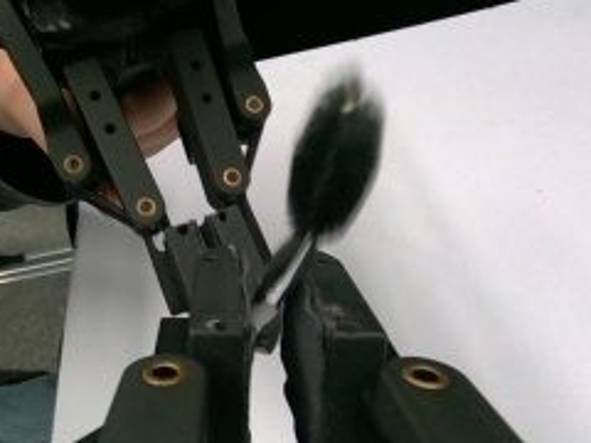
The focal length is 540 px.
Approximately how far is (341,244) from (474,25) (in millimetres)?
281

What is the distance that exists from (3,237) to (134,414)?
1.506m

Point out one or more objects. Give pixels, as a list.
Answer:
- blurred tuft (333,148)

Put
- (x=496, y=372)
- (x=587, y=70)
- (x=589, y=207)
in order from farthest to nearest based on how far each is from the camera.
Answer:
1. (x=587, y=70)
2. (x=589, y=207)
3. (x=496, y=372)

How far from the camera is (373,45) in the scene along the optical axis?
49.4cm

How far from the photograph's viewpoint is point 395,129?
40.0 centimetres

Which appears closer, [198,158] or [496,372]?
[198,158]

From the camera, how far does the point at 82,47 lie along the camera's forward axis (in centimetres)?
15.2

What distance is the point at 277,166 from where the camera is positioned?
1.247 feet

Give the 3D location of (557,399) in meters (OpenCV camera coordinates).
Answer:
(0.110, 0.076, 0.243)

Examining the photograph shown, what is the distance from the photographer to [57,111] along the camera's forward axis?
0.147 m

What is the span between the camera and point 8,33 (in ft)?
0.472

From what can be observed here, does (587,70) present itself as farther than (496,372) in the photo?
Yes

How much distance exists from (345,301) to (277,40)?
0.569 m

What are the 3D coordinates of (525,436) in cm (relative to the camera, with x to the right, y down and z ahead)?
(9.3, 8.9, 23.2)

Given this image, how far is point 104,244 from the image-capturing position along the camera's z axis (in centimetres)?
34.3

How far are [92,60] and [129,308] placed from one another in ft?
0.598

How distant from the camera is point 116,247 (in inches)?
13.39
